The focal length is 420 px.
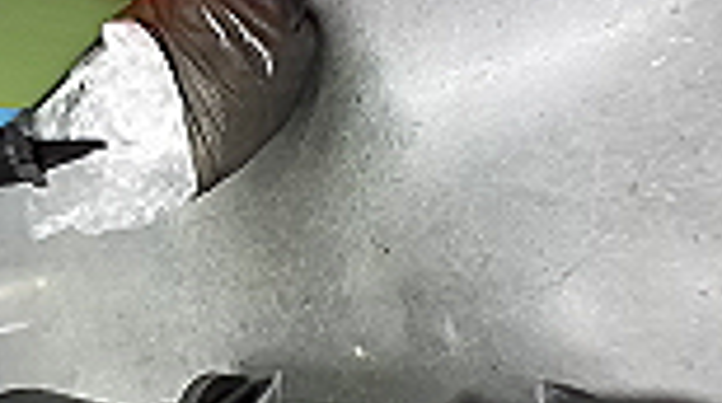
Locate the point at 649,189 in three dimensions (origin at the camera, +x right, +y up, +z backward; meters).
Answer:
(0.311, 0.013, -0.466)

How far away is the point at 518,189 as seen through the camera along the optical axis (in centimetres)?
54.0

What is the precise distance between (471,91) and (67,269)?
126.2 centimetres

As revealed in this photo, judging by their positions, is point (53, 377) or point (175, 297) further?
point (53, 377)

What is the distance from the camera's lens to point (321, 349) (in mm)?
718

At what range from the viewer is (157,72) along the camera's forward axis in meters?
0.515

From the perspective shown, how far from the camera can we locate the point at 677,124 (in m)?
0.450

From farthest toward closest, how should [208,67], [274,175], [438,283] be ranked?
[274,175], [438,283], [208,67]

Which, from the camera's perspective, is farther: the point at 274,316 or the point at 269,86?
the point at 274,316

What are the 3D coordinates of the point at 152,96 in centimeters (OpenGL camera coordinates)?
(-26.0, 13.2, -52.0)

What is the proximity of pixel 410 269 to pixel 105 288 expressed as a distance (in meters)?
0.909

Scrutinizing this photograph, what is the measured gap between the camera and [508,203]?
54.6 centimetres

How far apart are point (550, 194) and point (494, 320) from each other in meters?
0.179

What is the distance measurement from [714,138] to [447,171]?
0.283 metres

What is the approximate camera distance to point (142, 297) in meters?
1.015

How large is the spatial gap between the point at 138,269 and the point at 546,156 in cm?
94.1

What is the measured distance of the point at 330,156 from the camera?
2.255 ft

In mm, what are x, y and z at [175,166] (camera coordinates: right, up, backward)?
(-235, 45, -533)

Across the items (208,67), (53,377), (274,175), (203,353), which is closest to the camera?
(208,67)

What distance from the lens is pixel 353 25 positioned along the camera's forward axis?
2.136 feet

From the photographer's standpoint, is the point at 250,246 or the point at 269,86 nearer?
the point at 269,86

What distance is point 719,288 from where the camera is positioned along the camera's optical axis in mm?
438

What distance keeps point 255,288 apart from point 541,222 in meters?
0.519
